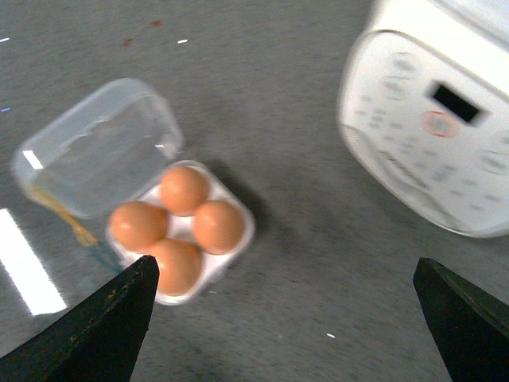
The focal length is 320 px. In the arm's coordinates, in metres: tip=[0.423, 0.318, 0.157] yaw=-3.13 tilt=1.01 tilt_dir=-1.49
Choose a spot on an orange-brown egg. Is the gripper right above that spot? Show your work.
Orange-brown egg: at (218, 224)
Going straight down, the gripper lands at: (285, 322)
Error right in the image ≈ -0.046 m
Error up in the image ≈ 0.061 m
Image right, in the arm's axes = (cos(yaw), sin(yaw)) = (cos(-3.13), sin(-3.13)) = (-1.000, -0.012)
Image up, in the arm's axes = (-sin(yaw), cos(yaw)) = (0.012, -1.000)
Move = error right × image right + error up × image up = -0.046 × (-1.000, -0.012) + 0.061 × (0.012, -1.000) = (0.047, -0.060) m
New position = tip + move = (0.423, 0.318) + (0.047, -0.060) = (0.470, 0.258) m
Length of the move = √(0.047² + (-0.060)²) = 0.076 m
Lined up (within 0.02 m)? 0.076 ≥ 0.02, so no
